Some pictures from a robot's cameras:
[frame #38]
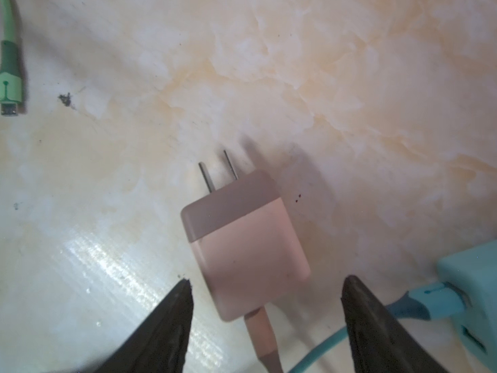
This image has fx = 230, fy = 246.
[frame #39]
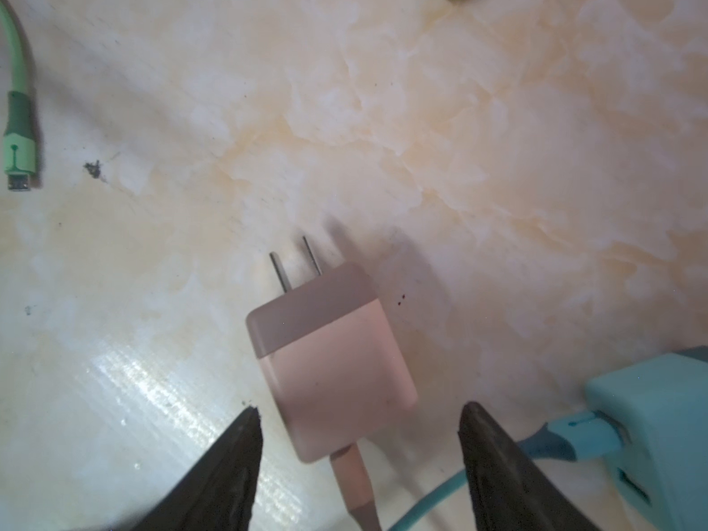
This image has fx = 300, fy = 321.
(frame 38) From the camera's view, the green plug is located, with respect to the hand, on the left.
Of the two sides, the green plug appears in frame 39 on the left.
